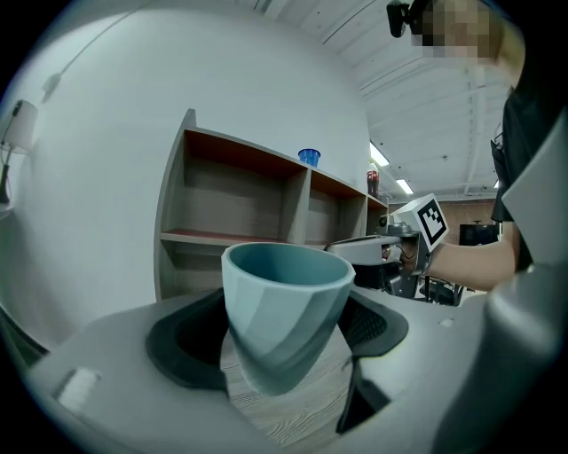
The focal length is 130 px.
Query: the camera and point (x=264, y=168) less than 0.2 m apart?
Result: No
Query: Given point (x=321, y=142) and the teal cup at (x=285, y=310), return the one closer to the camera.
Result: The teal cup at (x=285, y=310)
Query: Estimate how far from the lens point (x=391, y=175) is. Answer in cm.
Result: 282.5 cm
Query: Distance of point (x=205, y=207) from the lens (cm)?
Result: 33.5 cm
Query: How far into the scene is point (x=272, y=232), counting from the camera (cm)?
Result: 43.7 cm
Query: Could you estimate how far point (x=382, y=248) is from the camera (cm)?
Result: 15.3 cm
